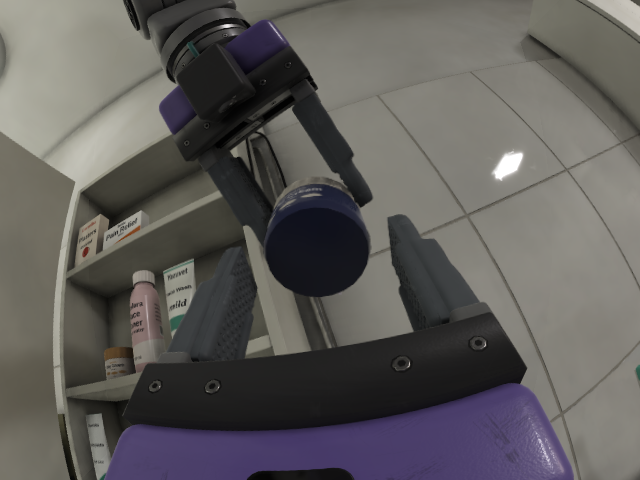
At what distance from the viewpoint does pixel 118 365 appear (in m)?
0.315

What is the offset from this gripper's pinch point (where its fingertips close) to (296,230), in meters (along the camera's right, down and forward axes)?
(-0.010, -0.012, -0.011)

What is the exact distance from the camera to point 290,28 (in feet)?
2.756

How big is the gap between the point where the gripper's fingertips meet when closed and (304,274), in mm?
13

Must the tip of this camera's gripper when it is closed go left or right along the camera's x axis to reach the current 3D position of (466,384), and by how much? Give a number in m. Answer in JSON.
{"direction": "right", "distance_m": 0.029}

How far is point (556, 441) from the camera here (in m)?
0.031

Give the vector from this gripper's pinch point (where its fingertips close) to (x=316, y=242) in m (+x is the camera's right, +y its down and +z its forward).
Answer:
(-0.001, -0.006, -0.008)

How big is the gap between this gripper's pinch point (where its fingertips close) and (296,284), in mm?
20

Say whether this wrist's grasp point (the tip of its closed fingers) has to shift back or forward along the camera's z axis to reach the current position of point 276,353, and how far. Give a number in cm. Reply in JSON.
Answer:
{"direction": "forward", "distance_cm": 11.5}

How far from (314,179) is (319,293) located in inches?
2.64

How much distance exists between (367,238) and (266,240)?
0.165 feet

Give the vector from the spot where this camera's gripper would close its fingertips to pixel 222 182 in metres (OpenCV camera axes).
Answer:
(-0.062, -0.045, 0.027)

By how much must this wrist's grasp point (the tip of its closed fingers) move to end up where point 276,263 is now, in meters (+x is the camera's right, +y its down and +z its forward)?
(-0.022, 0.004, -0.003)

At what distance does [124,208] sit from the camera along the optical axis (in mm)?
569

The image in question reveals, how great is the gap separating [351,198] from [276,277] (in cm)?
6.1

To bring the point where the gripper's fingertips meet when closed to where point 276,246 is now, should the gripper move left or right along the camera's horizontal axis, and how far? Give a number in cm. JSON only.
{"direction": "left", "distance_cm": 2.1}

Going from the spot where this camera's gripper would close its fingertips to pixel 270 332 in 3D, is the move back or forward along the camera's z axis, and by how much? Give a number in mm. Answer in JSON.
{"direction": "forward", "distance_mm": 125}

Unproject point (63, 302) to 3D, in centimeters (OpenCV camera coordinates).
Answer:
(-43.4, 10.6, 35.9)

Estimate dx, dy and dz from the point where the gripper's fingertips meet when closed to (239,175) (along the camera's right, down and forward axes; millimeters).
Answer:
(-51, -49, 28)

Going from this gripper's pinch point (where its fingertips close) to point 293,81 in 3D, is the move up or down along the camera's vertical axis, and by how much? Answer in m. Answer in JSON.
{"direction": "up", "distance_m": 0.099}
